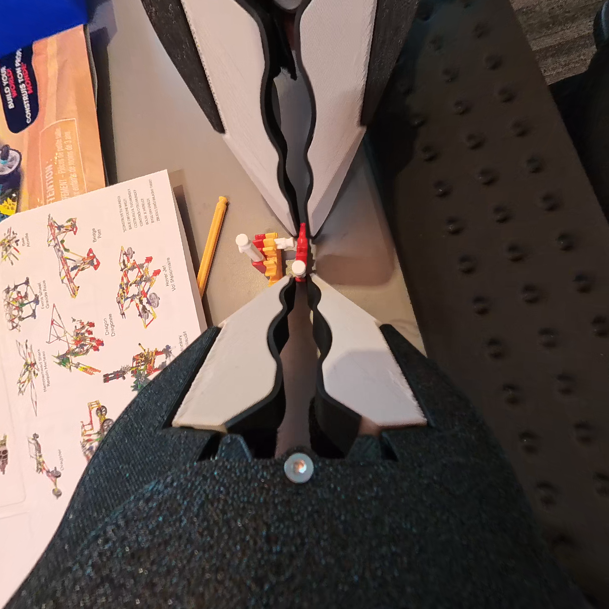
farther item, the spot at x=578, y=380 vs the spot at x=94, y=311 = the spot at x=94, y=311
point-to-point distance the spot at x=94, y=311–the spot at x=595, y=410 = 267 mm
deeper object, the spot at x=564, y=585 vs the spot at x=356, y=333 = the spot at x=356, y=333
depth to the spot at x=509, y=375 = 122 mm
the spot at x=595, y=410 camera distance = 115 mm
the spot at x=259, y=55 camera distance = 92 mm
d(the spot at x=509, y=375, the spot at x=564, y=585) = 99 mm
